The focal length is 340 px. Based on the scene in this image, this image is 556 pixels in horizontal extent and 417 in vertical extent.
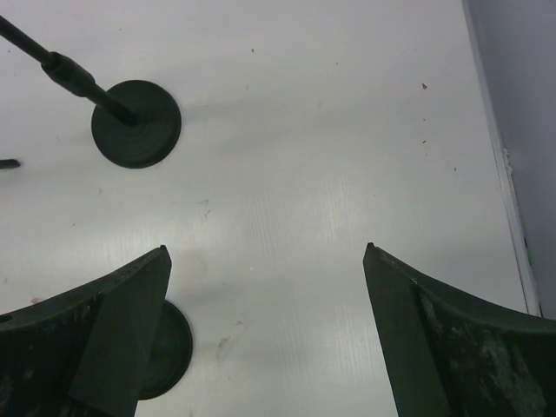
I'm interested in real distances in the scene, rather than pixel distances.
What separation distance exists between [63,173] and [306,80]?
0.324 m

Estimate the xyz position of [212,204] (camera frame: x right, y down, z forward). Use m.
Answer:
(-0.081, -0.007, 0.409)

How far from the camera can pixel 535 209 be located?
1.290 ft

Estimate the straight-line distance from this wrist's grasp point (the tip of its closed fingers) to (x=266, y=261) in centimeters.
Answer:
25.2

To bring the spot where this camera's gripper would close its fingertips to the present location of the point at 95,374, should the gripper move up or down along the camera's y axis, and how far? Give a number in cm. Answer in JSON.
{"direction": "down", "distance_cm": 2.4}

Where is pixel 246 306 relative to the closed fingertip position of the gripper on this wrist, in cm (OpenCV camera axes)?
(-3.3, 9.1, 24.5)

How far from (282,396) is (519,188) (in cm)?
37.0

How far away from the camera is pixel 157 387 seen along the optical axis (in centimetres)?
38.2

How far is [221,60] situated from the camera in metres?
0.427

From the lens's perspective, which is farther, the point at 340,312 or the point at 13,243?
the point at 13,243

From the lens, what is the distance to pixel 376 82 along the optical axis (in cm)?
41.2

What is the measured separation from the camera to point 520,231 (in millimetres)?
396

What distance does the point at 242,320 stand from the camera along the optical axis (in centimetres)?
39.2

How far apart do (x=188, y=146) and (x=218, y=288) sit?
6.94 inches

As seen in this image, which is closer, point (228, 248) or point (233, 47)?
point (228, 248)

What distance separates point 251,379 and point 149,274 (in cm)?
30.9

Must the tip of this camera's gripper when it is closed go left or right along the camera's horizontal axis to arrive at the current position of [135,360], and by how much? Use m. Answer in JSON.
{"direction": "left", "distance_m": 0.043}

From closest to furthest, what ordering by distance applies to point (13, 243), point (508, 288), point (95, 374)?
point (95, 374) → point (508, 288) → point (13, 243)

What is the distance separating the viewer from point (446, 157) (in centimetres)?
39.8

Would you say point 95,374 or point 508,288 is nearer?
point 95,374

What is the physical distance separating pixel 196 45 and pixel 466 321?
0.454m

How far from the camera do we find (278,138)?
41.2cm

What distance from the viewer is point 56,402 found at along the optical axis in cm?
7.4

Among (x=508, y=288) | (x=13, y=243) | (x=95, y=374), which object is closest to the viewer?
(x=95, y=374)

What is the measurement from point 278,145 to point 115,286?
0.330 m

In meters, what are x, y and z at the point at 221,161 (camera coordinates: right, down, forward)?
(-0.071, -0.060, 0.414)

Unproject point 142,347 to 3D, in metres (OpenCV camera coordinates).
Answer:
(-0.049, 0.048, 0.119)
